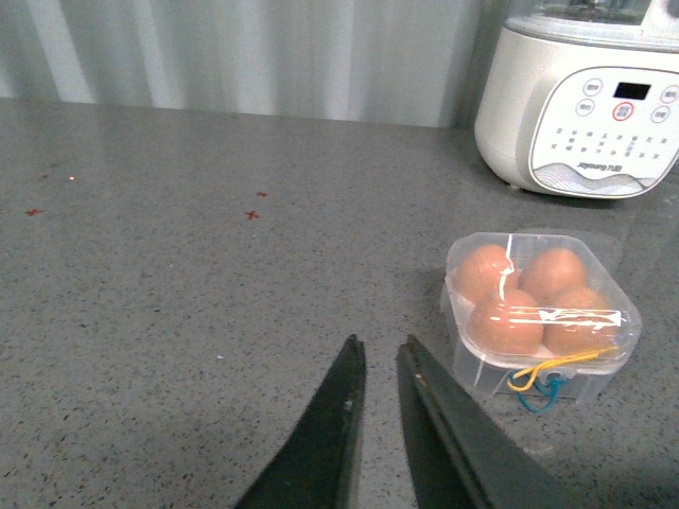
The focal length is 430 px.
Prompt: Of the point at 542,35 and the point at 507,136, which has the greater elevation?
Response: point at 542,35

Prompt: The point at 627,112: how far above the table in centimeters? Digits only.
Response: 11.5

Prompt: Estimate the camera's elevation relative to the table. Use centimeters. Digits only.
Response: 21.4

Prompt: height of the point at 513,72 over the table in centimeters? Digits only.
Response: 13.3

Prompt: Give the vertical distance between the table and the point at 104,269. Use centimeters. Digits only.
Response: 0.0

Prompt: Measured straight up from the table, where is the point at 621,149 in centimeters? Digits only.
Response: 7.7

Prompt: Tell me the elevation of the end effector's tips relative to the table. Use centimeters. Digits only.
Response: 13.9

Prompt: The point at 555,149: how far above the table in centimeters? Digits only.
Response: 7.1

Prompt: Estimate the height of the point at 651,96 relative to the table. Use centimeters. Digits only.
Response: 13.1

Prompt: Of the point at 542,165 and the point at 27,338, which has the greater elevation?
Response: point at 542,165

